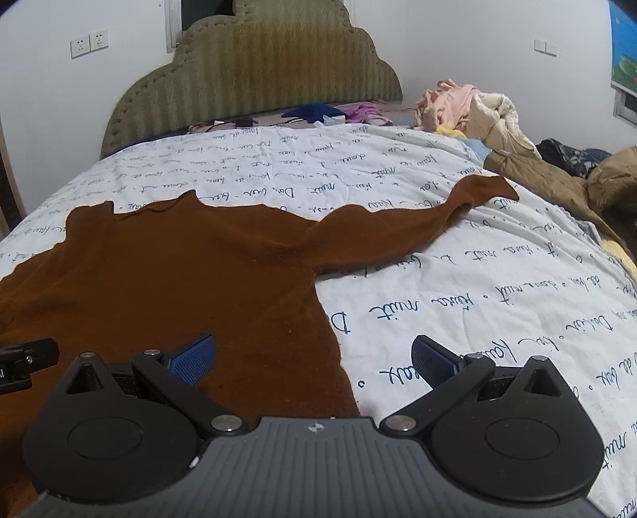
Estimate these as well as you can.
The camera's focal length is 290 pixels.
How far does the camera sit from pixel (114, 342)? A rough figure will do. 204 mm
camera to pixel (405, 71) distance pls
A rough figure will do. 1948 mm
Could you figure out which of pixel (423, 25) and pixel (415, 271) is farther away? pixel (423, 25)
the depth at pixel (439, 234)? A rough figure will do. 340 mm
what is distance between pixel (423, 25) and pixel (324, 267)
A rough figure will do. 2405 mm
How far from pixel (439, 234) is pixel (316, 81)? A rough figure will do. 1571 mm
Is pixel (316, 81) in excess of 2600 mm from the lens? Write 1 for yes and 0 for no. 0
